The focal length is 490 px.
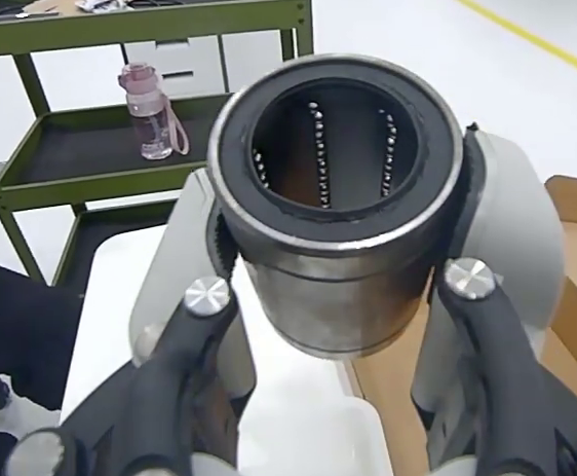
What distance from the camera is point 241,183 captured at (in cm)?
10.2

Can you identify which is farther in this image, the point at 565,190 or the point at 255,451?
the point at 565,190

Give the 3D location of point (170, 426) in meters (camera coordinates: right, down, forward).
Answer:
(-0.016, 0.025, 0.074)

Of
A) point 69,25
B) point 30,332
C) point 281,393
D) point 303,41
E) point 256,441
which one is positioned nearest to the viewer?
point 256,441

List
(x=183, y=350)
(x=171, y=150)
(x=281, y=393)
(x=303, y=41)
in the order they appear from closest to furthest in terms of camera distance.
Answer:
(x=183, y=350) < (x=281, y=393) < (x=303, y=41) < (x=171, y=150)

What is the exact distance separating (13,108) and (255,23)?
182.8 centimetres

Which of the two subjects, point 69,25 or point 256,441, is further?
point 69,25

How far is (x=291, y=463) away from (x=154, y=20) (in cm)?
72.5

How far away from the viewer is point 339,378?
0.461 meters

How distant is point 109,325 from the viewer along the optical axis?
556mm

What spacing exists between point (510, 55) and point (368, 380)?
232.0 cm

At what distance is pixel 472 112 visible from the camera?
1.864 m

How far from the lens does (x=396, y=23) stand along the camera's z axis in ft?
9.090

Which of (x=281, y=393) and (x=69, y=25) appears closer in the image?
(x=281, y=393)

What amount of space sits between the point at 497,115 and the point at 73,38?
5.067ft

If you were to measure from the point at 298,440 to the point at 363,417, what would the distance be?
5.1 cm

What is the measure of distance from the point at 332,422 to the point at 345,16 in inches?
118.30

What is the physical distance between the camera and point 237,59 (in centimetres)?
192.8

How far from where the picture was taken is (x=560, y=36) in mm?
2361

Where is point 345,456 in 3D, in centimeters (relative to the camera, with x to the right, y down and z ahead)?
(4.1, 15.8, 37.6)

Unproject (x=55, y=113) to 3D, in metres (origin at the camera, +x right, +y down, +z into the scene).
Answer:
(-0.583, -0.314, 1.265)

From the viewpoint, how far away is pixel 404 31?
2652 mm

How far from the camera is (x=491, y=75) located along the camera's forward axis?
2.097 metres
